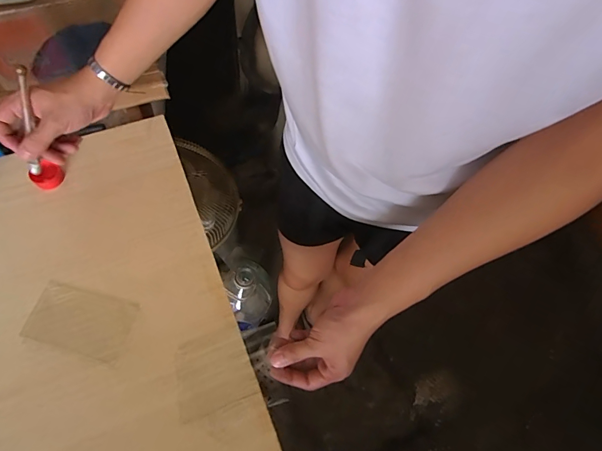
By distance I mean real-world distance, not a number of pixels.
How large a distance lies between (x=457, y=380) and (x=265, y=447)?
3.039 feet

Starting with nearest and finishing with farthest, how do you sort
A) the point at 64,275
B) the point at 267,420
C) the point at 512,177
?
the point at 512,177 → the point at 267,420 → the point at 64,275

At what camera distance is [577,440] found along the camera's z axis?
109.0 cm

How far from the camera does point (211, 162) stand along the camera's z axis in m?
1.027

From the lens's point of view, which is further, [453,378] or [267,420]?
[453,378]

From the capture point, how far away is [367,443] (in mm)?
1098

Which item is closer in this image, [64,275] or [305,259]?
[64,275]

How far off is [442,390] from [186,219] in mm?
982

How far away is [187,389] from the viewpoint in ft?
1.397

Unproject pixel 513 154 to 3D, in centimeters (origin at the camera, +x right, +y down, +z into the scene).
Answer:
(18.0, -6.0, 33.7)

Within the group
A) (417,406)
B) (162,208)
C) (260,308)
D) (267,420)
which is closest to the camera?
(267,420)

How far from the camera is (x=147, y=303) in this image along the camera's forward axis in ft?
1.521

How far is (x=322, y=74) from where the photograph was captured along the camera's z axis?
0.289 m

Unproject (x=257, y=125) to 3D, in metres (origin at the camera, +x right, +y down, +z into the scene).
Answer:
(-0.169, -0.380, 1.453)

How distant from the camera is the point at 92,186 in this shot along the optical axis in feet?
1.728

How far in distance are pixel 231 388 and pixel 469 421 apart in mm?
957

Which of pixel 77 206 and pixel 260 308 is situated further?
pixel 260 308

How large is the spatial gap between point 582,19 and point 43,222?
58.5 cm

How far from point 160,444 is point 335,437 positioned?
83.1cm

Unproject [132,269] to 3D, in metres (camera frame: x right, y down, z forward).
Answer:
(-0.217, 0.057, 0.482)

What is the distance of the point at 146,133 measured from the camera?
57.3 cm

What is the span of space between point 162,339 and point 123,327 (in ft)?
0.163

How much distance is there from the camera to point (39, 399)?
1.326 ft
